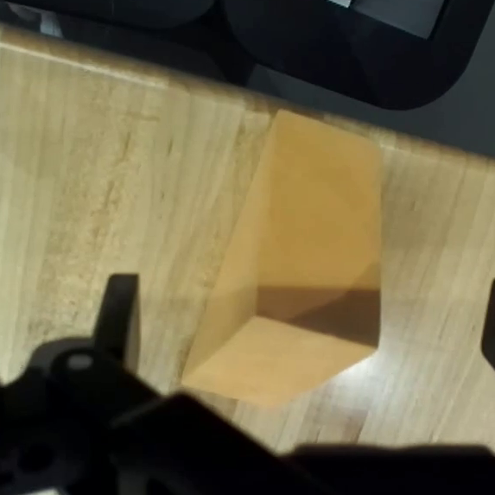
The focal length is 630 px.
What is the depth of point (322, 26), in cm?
64.4
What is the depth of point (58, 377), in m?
0.110
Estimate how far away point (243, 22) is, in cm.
63.0
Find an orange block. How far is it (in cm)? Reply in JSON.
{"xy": [288, 331], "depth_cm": 17.1}
